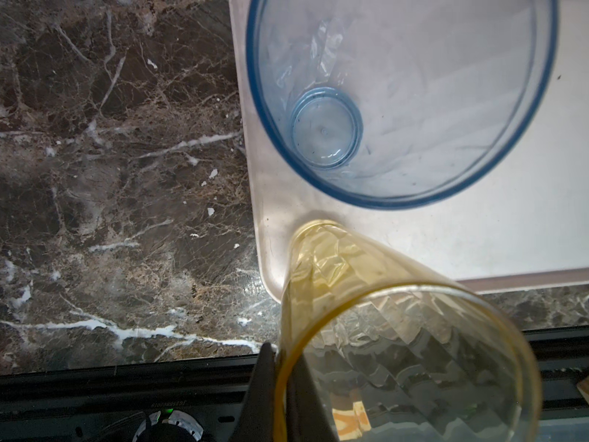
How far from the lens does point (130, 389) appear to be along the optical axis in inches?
9.38

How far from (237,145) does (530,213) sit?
0.832 feet

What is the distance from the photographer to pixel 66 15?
0.186 metres

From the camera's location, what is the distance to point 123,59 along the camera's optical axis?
193 mm

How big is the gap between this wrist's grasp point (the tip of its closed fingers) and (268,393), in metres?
0.027

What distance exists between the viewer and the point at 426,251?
22.4 centimetres

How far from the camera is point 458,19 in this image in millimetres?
196

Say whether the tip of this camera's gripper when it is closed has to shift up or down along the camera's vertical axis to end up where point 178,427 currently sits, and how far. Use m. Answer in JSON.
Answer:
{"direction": "down", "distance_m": 0.131}

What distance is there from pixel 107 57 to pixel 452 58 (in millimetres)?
279

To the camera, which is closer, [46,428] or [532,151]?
[532,151]

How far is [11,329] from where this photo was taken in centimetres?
22.5

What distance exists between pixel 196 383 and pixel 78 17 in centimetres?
31.7

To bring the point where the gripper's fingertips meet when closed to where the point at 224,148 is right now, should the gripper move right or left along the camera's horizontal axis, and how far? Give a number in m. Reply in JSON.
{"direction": "left", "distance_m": 0.053}

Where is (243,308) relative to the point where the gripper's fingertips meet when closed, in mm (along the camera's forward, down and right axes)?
(135, 27, -42)

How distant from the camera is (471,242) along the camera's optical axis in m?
0.225

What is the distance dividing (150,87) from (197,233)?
12.0 centimetres

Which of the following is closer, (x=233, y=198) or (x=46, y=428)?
(x=233, y=198)

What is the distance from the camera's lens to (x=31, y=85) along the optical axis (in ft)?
0.632

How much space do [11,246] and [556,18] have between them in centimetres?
49.0

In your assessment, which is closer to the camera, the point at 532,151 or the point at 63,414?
the point at 532,151

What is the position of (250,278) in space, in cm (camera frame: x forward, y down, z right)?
(22.6, 4.8, -4.1)

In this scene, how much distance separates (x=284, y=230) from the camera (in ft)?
0.709

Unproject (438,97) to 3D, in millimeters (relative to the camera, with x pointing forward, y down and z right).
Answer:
(204, -93, 115)

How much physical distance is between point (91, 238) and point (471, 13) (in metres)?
0.361

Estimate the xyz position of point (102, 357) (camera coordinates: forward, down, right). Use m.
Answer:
(0.233, 0.124, -0.187)
